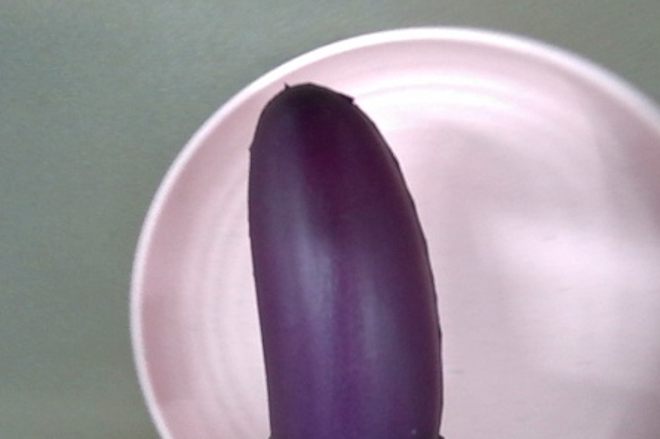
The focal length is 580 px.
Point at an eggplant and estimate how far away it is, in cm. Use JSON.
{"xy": [346, 295], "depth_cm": 10.2}
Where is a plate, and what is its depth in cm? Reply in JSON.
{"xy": [599, 291], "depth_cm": 18.3}
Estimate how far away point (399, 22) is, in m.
0.179
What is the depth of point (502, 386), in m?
0.198
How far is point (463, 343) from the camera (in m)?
0.197
